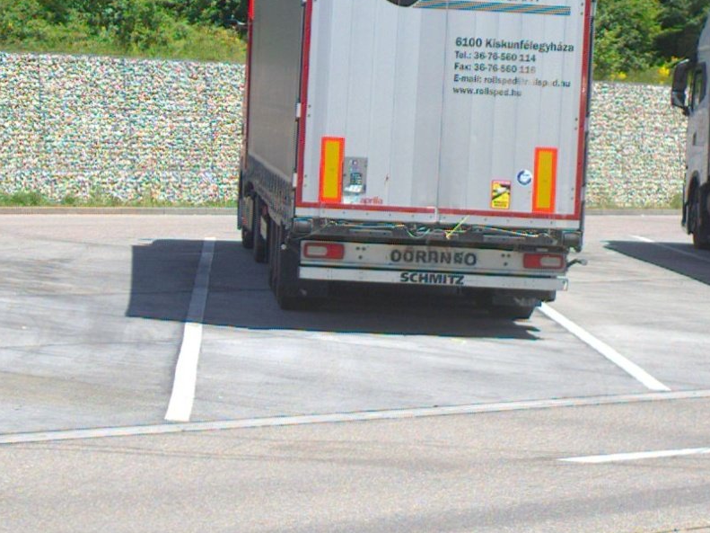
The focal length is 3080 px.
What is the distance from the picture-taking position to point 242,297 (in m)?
30.3

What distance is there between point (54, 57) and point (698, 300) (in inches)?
867

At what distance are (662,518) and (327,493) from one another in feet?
6.20

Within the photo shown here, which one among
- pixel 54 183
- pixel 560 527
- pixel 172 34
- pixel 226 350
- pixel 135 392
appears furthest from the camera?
pixel 172 34

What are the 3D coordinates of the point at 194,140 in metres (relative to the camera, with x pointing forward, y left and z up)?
(55.00, 2.88, 2.23)

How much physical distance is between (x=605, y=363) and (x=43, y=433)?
302 inches

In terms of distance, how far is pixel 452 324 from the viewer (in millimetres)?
28151

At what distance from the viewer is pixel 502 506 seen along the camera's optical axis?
1410 cm

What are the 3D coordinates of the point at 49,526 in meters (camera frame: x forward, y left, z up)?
(13.04, 1.29, -1.09)

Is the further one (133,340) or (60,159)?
(60,159)

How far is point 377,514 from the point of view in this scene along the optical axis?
540 inches

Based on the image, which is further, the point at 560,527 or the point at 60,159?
the point at 60,159

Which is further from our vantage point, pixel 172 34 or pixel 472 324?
pixel 172 34

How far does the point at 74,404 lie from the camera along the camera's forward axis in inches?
779

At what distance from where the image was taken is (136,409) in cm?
1951

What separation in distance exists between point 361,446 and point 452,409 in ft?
9.77

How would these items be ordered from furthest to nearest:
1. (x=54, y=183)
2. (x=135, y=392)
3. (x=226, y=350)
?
(x=54, y=183) → (x=226, y=350) → (x=135, y=392)

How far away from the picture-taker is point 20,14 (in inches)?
2183

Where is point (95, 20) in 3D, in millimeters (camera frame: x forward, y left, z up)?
(56685, 4800, 4520)

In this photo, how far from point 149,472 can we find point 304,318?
12417mm

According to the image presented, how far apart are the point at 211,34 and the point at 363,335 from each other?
106ft

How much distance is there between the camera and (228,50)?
57596mm

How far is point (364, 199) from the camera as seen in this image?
87.7ft
